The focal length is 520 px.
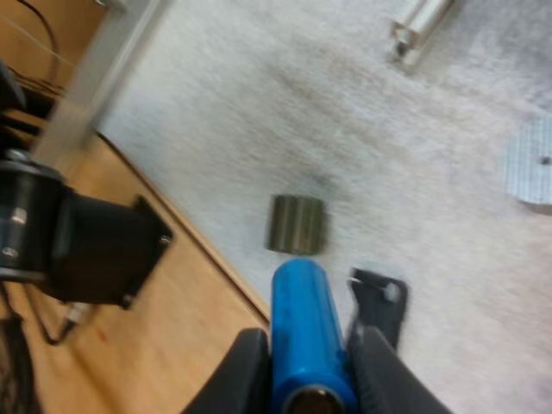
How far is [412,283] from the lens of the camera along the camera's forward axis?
1.139 ft

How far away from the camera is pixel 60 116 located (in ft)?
2.141

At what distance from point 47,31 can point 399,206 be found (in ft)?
4.938

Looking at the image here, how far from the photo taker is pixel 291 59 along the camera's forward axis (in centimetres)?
45.8

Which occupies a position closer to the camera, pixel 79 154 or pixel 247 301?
pixel 247 301

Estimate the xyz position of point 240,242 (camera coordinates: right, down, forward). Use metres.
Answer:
(-0.036, 0.023, 0.448)

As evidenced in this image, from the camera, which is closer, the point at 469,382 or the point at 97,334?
the point at 469,382

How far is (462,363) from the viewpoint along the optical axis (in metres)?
0.318

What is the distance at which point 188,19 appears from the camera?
0.563 meters

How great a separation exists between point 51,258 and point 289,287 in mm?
341

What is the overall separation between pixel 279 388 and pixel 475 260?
0.869ft

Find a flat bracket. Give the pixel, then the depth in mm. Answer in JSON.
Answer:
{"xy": [379, 297], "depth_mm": 348}

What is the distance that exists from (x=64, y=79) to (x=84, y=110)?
3.901ft

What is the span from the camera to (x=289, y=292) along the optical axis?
5.00 inches

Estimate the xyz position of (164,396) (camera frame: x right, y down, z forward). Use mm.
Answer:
(-103, 158, 462)

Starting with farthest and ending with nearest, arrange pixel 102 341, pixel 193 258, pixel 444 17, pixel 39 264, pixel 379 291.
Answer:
1. pixel 102 341
2. pixel 193 258
3. pixel 39 264
4. pixel 444 17
5. pixel 379 291

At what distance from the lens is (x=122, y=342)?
513 millimetres

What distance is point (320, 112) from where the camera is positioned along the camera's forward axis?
425 mm
